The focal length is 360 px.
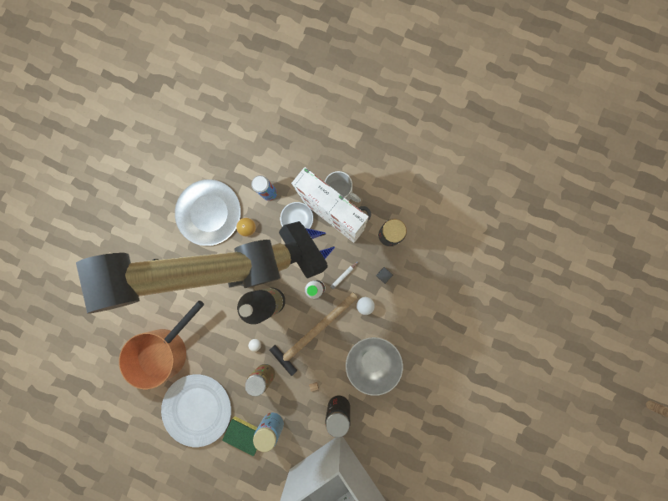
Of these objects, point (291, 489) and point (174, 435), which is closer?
point (291, 489)

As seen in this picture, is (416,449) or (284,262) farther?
(416,449)

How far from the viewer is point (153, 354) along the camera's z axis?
3.924 feet

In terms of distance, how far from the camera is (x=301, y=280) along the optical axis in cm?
119.4

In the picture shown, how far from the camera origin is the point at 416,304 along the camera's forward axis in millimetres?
1174

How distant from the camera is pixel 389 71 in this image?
48.25 inches

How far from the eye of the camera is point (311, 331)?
1.160 m

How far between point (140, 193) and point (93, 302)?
744 mm

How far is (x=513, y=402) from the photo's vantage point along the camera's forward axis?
114.2 centimetres

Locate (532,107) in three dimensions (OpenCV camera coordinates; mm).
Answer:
(657, -474, 1197)

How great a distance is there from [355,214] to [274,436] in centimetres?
68.3

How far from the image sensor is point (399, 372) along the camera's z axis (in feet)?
3.642

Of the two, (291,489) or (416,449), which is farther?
(416,449)

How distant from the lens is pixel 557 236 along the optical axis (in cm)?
116.8

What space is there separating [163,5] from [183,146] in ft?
1.694

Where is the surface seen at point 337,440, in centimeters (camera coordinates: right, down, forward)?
(1.2, 59.1, 112.4)

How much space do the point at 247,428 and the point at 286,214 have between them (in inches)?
27.43
